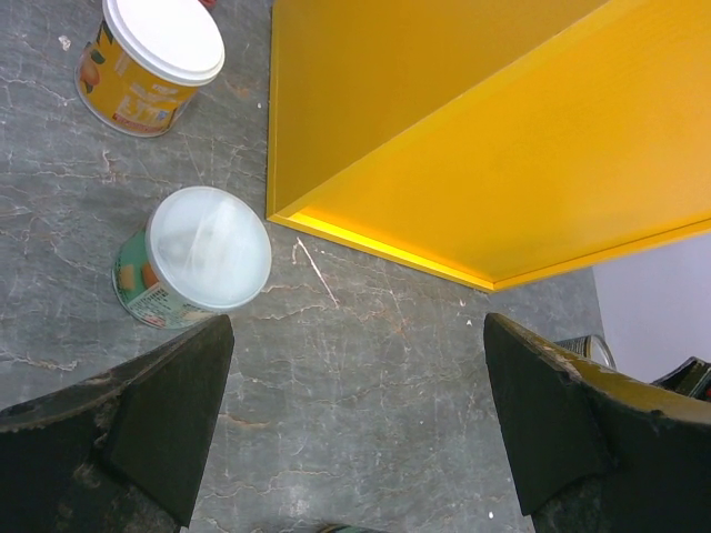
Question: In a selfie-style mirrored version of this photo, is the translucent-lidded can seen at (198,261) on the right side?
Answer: yes

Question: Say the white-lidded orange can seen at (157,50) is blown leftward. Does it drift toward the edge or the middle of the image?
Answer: the edge

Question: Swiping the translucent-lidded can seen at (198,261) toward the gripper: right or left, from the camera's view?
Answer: right

